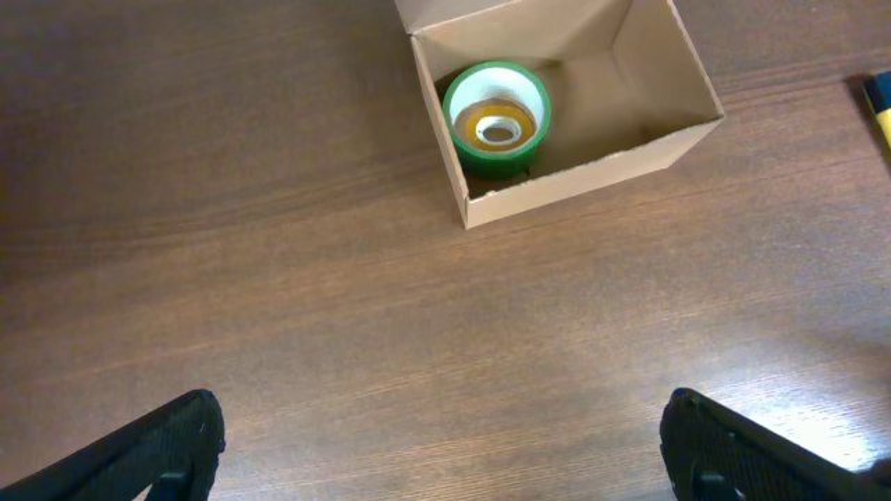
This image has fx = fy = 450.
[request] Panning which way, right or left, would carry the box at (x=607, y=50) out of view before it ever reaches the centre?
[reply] left
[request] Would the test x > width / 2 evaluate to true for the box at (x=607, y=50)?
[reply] yes
